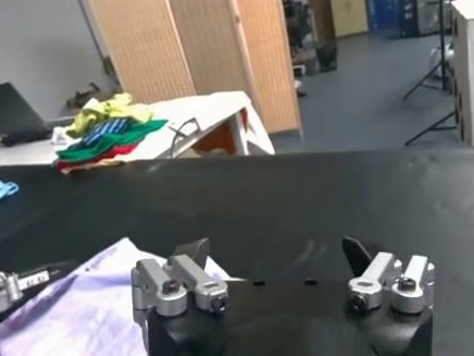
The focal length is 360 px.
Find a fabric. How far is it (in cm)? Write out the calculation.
Location: (77, 154)
Edge pixels: (60, 160), (165, 121)
Size in the image = √((165 - 60)² + (160 - 121)²) = 112 px
Actual size ≈ 31.6 cm
Distance = focal length · actual size / size in the image = 360 · 31.6 / 112 = 101.6 cm
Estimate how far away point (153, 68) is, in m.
2.499
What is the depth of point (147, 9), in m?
2.345
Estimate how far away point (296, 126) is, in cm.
294.8
